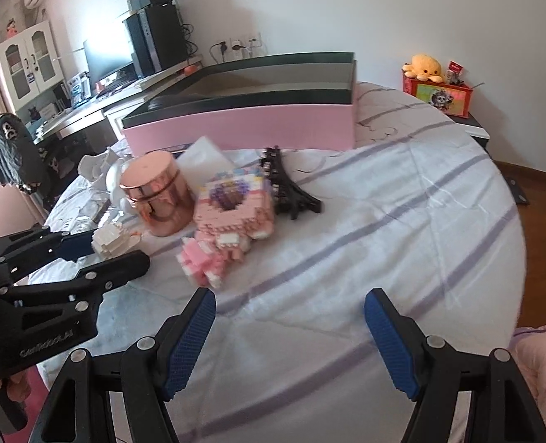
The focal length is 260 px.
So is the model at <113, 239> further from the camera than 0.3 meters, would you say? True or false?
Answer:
False.
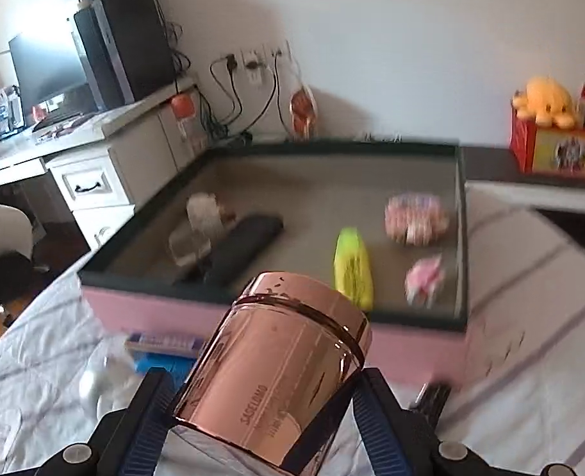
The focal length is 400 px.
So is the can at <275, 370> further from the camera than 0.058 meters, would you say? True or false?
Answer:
True.
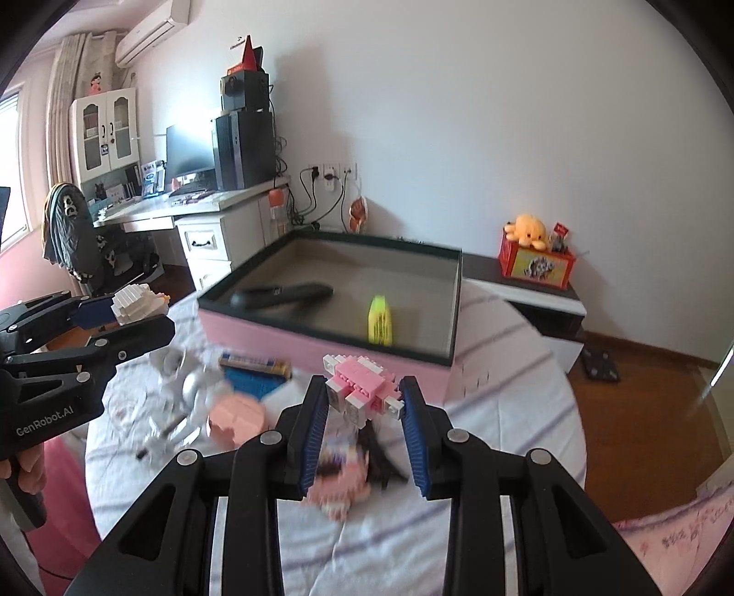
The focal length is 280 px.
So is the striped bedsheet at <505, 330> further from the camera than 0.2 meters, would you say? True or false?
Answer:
True.
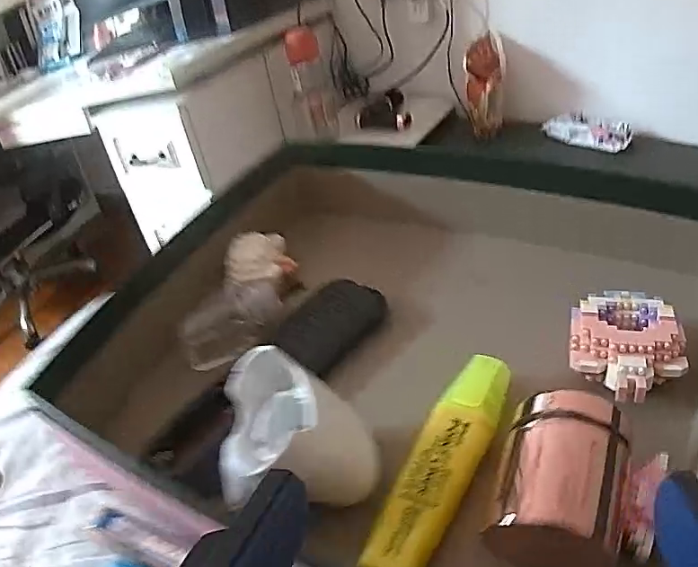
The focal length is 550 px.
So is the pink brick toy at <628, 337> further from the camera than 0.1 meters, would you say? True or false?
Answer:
True.
